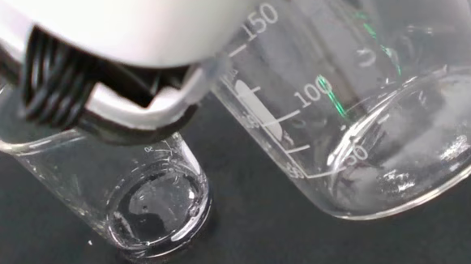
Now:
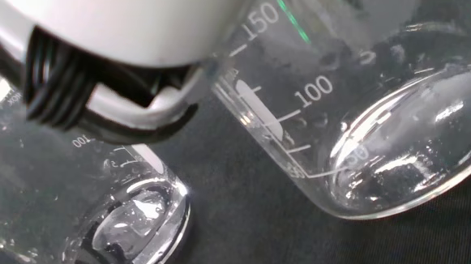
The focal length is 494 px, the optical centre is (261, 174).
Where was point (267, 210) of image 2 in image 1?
[274, 215]
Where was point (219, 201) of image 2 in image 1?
[234, 196]
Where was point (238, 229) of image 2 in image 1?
[251, 225]
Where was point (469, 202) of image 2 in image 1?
[412, 250]
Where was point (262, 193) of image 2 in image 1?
[270, 200]
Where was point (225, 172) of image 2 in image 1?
[240, 172]
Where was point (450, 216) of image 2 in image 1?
[399, 256]
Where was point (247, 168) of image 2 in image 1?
[259, 175]
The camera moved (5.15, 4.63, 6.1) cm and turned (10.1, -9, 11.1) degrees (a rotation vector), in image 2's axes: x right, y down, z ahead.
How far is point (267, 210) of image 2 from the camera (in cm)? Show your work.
Match in image 1: (274, 215)
Lens distortion: small
Without the rotation = (274, 215) rotated by (-10.1, 9, -11.1) degrees = (371, 295)
Disparity in x = 371 - 267 = 104 px
Pixels from centre = 371 - 261 = 110 px
Depth = (focal length * move right - pixels from centre * move ahead) / disparity = (494 * 5.15 - 110 * 6.1) / 104 = (2544.1 - 671) / 104 = 1873.1 / 104 = 18.0 cm
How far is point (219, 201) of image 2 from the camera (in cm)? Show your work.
Match in image 1: (234, 196)
Lens distortion: small
Without the rotation = (234, 196) rotated by (-10.1, 9, -11.1) degrees = (325, 282)
Disparity in x = 325 - 219 = 106 px
Pixels from centre = 325 - 261 = 64 px
Depth = (focal length * move right - pixels from centre * move ahead) / disparity = (494 * 5.15 - 64 * 6.1) / 106 = (2544.1 - 390.4) / 106 = 2153.7 / 106 = 20.3 cm
